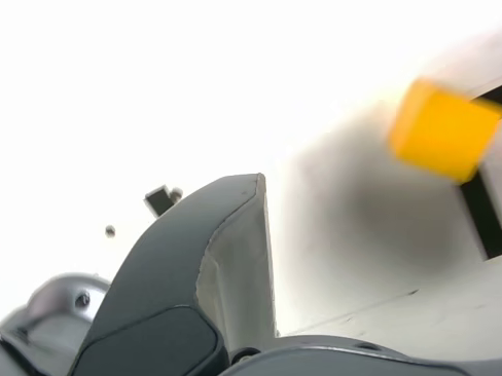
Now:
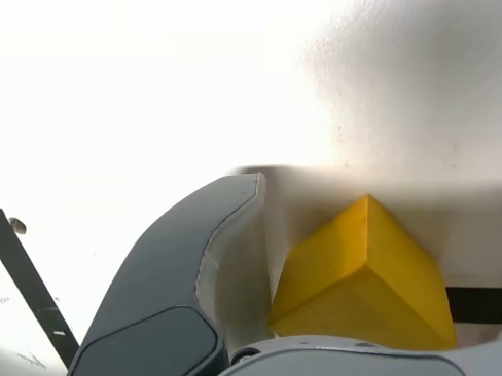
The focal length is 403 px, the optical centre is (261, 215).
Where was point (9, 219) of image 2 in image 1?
[169, 193]
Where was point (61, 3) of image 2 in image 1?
[189, 28]
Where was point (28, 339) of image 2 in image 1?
hidden
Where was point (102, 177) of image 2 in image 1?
[229, 128]
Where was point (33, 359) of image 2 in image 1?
hidden
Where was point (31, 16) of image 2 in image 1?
[173, 43]
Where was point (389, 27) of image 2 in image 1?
out of view
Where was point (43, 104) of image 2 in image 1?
[186, 94]
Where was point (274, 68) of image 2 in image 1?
[315, 12]
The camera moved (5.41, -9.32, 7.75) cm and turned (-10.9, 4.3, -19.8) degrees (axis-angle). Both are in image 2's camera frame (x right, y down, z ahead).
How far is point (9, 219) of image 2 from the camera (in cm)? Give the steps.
Same point in image 1: (169, 193)
Lens distortion: small
Corrected for the turn = (169, 193) rotated by (10.9, -4.3, 19.8) degrees = (160, 77)
Shift in x = 160 - 9 = 151 px
Pixels from centre = 160 - 261 = -101 px
Depth = (focal length * move right - pixels from centre * move ahead) / shift = (403 * 5.41 - (-101) * 7.75) / 151 = (2180.23 - (-782.75)) / 151 = 2962.98 / 151 = 19.6 cm
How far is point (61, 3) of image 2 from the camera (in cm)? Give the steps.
Same point in image 1: (189, 28)
Lens distortion: small
Corrected for the turn = (189, 28) rotated by (10.9, -4.3, 19.8) degrees = (239, -99)
Shift in x = 239 - 61 = 178 px
Pixels from centre = 239 - 261 = -22 px
Depth = (focal length * move right - pixels from centre * move ahead) / shift = (403 * 5.41 - (-22) * 7.75) / 178 = (2180.23 - (-170.5)) / 178 = 2350.73 / 178 = 13.2 cm
